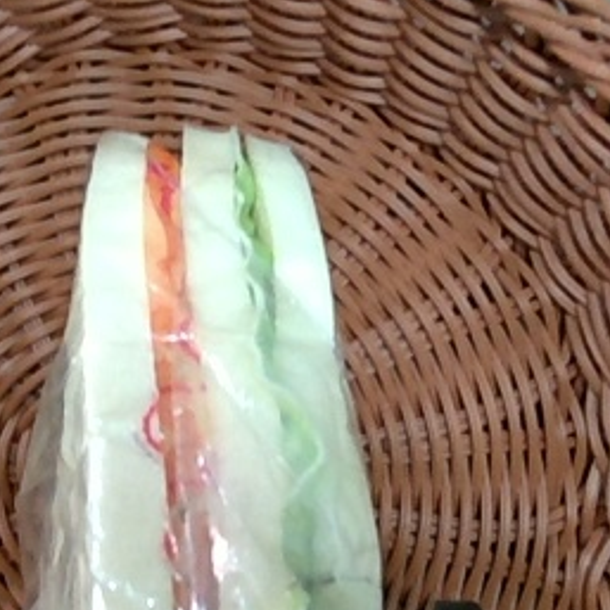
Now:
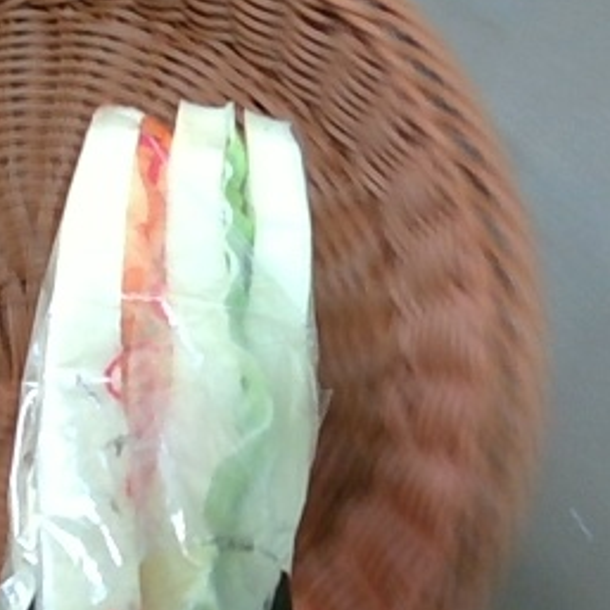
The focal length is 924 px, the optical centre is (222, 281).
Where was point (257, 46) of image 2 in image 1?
[420, 114]
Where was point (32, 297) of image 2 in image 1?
hidden
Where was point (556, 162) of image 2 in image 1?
out of view
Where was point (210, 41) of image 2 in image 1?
[349, 103]
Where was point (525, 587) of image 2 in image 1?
out of view
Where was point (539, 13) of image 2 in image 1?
out of view
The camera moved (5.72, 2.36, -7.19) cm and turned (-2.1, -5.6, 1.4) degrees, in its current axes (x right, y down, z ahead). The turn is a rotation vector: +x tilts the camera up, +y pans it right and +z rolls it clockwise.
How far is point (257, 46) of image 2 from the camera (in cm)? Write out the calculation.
Same point in image 1: (420, 114)
Lens distortion: small
Corrected for the turn = (420, 114) rotated by (2.1, 5.6, -1.4) degrees = (514, 68)
Shift in x = 514 - 257 = 257 px
Pixels from centre = 514 - 222 = 292 px
Depth = (focal length * move right - pixels from centre * move ahead) / shift = (924 * 5.72 - 292 * (-7.19)) / 257 = (5285.28 - (-2099.48)) / 257 = 7384.76 / 257 = 28.7 cm
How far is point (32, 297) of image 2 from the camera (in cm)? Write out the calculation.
Same point in image 1: hidden, so can't triangulate
Depth ≈ 31.1 cm
